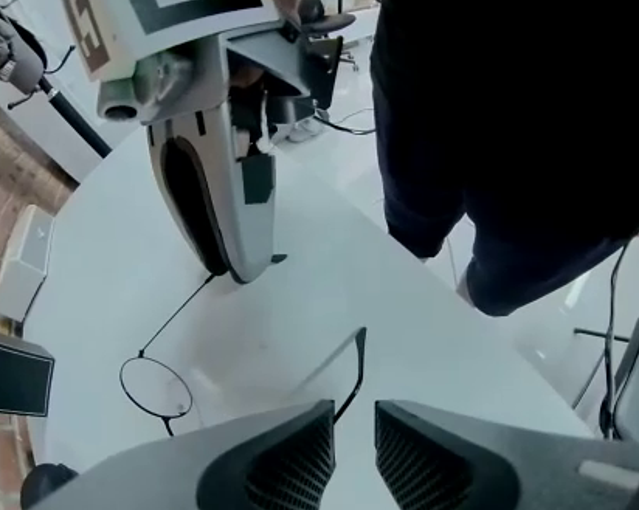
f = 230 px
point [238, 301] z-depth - 0.18 m.
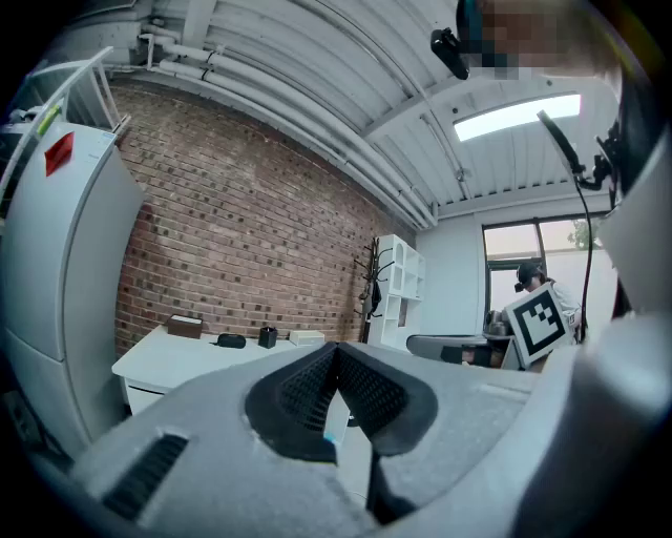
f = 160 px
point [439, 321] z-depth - 2.10 m.
